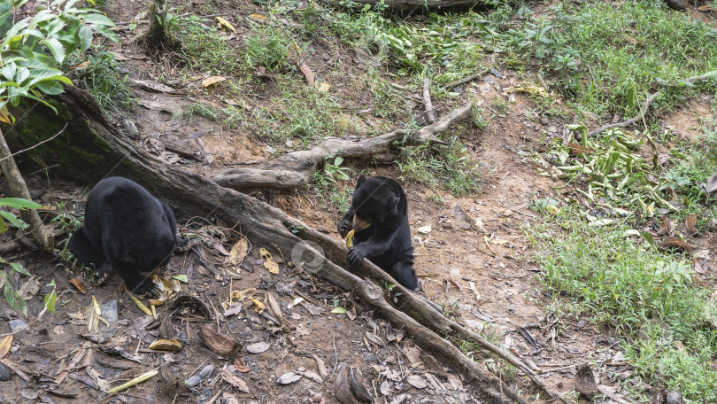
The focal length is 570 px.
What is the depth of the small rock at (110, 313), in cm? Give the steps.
Edge pixels: (112, 299), (112, 324)
Physical span ~ 18.3 cm
Span in the image = 324 - 299 = 25 px
Distance = focal length * physical span / span in the image = 570 * 18.3 / 25 = 417.2 cm
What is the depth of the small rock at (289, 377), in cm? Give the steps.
Edge pixels: (277, 381), (301, 374)
Physical span ~ 17.8 cm
Span in the image = sqrt((301 - 277)**2 + (381 - 374)**2) = 25 px
Distance = focal length * physical span / span in the image = 570 * 17.8 / 25 = 405.8 cm
